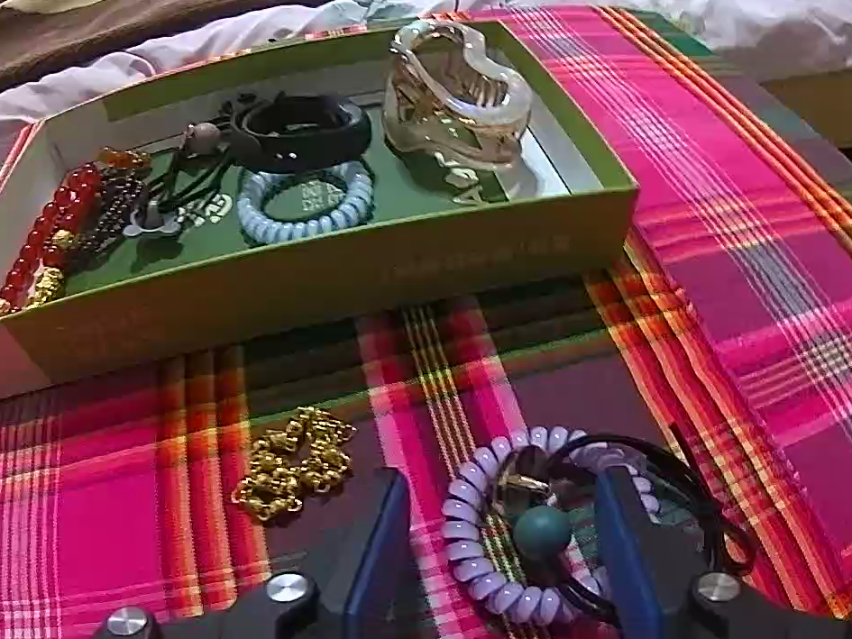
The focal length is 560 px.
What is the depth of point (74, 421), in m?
0.136
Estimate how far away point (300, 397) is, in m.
0.151
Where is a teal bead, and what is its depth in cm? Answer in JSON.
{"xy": [544, 530], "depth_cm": 11.9}
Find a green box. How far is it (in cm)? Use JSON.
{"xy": [158, 302], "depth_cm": 13.4}
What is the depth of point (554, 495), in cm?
13.2
